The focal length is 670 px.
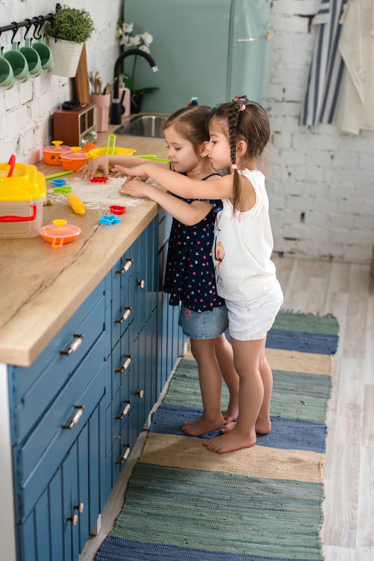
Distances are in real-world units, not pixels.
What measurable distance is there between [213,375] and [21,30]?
4.55ft

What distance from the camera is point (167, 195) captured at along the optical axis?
2.11 meters

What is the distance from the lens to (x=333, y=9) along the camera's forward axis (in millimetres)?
3848

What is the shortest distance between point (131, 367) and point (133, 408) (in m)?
0.19

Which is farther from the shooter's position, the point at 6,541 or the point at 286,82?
the point at 286,82

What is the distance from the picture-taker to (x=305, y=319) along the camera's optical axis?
3.62 m

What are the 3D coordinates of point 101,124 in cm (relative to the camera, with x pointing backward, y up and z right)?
(-306, 71, -39)

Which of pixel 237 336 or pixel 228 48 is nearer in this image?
pixel 237 336

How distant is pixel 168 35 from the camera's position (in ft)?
11.4

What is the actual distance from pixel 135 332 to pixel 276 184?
8.02 ft

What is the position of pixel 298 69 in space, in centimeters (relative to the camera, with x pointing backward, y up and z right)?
(-408, 129, 68)

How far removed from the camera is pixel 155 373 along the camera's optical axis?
2.50 metres

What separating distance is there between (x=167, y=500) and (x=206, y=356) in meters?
0.51

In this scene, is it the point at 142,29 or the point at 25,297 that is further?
the point at 142,29

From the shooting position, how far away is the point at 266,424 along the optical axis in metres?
2.60

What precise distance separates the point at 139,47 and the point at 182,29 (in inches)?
9.6

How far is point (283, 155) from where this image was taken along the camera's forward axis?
14.0 feet

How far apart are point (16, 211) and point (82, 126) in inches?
43.0

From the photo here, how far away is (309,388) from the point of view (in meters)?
2.96

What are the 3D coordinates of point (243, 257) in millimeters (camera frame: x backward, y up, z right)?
(-2158, 75, 183)

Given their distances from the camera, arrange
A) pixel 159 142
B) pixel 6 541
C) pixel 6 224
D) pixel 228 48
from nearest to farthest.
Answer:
pixel 6 541, pixel 6 224, pixel 159 142, pixel 228 48

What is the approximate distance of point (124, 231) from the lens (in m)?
1.85

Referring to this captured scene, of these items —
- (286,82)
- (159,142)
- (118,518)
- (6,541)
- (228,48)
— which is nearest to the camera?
(6,541)
